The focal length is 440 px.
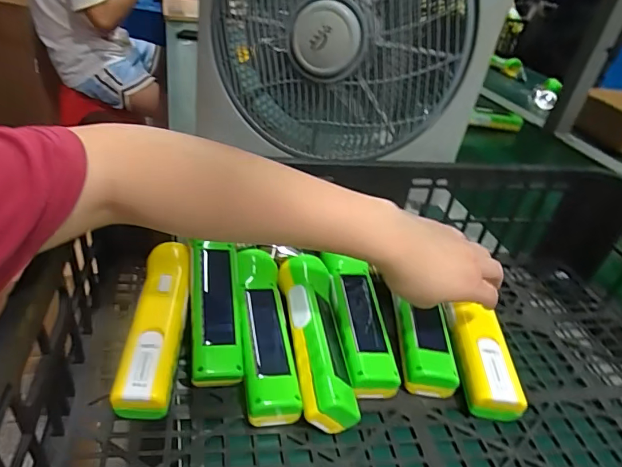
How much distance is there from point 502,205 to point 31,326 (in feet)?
1.622

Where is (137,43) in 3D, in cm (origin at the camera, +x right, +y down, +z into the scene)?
(-75.7, -82.6, 183.0)

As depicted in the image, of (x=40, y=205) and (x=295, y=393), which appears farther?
(x=295, y=393)

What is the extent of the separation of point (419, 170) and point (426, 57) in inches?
5.67

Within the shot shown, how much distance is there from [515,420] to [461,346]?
0.232ft

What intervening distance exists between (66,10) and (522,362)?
1.770 m

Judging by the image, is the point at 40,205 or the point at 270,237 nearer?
the point at 40,205

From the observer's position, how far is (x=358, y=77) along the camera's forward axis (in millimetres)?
543

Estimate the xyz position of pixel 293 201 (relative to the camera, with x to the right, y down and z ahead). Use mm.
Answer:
(-12, -21, 291)

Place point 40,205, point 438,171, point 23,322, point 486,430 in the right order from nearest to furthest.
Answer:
point 40,205 → point 23,322 → point 486,430 → point 438,171

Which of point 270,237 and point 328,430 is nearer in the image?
point 270,237

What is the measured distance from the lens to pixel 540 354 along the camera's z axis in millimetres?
476

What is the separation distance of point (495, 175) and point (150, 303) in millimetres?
392

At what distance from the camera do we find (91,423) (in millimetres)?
327

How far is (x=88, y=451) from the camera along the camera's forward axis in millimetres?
311

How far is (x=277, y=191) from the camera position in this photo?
0.287 metres

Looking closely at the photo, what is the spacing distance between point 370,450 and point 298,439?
57 millimetres

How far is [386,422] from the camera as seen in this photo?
38.0 centimetres

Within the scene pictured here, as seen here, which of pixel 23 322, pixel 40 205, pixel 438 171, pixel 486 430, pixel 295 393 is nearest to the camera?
pixel 40 205

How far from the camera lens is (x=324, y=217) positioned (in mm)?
299

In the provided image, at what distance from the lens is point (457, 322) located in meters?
0.442

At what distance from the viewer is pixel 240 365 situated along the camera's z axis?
0.361 meters

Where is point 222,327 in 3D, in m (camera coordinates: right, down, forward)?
(-0.076, 0.080, 0.374)
